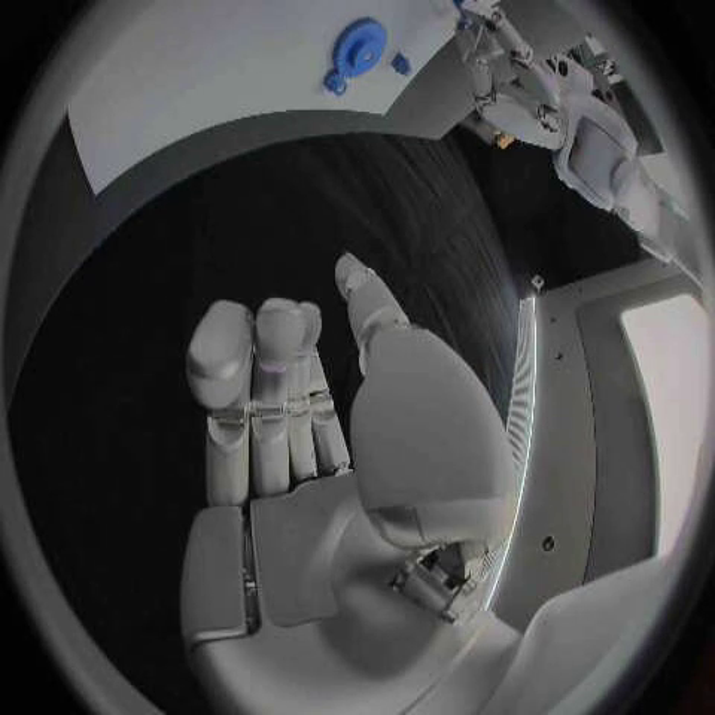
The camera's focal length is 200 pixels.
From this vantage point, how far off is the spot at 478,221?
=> about 63.4 in
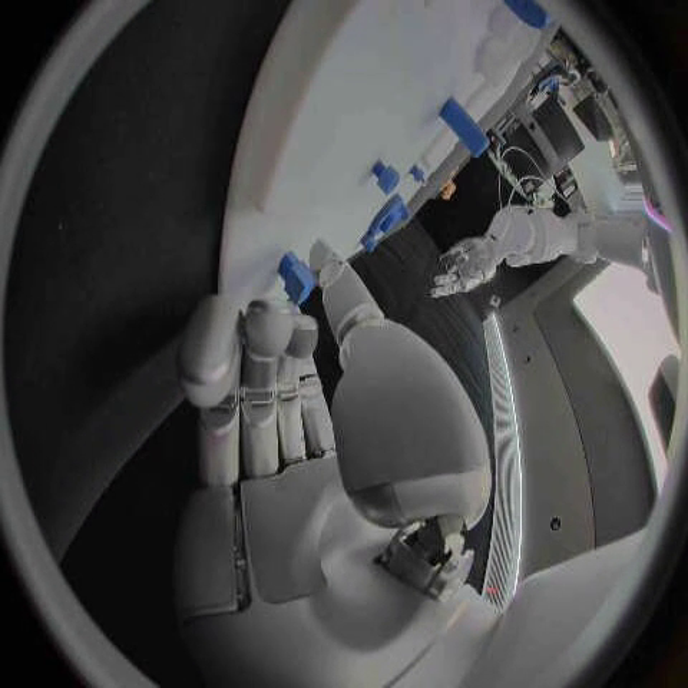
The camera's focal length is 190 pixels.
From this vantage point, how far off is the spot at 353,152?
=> about 3.0 in
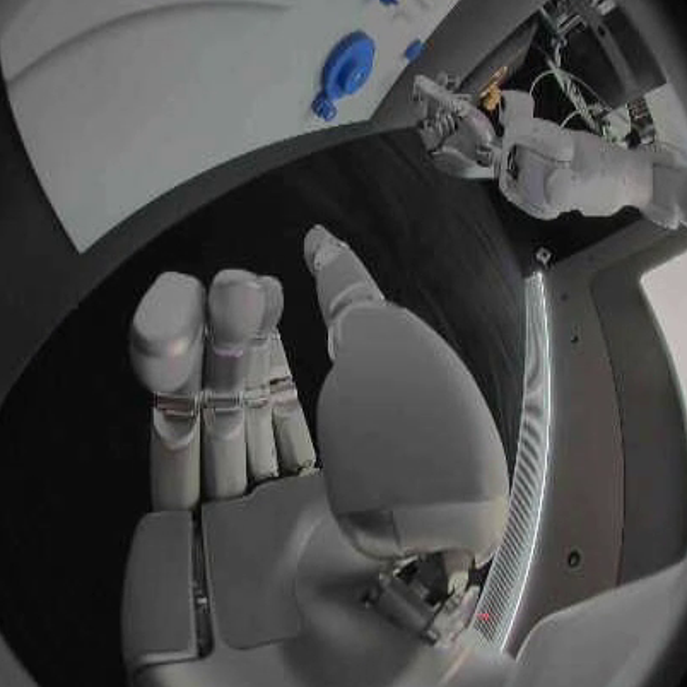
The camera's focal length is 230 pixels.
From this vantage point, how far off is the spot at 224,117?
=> about 5.1 in
